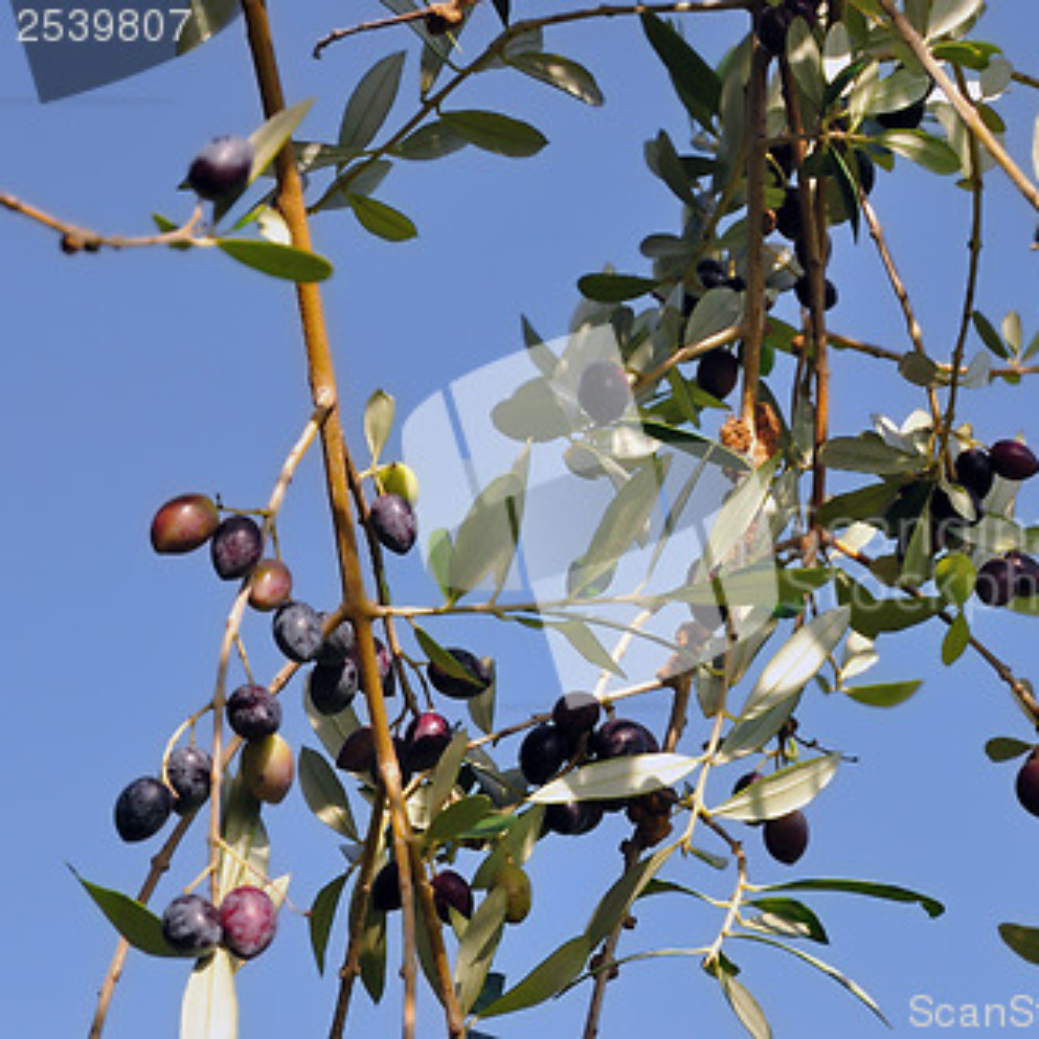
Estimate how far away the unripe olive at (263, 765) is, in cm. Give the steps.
Edge pixels: (272, 733), (272, 805)
Actual size: about 2.2 cm
Size in the image = 805 - 733 = 72 px
Focal length: about 4900 px
Depth = focal length * actual size / size in the image = 4900 * 2.2 / 72 = 149.7 cm
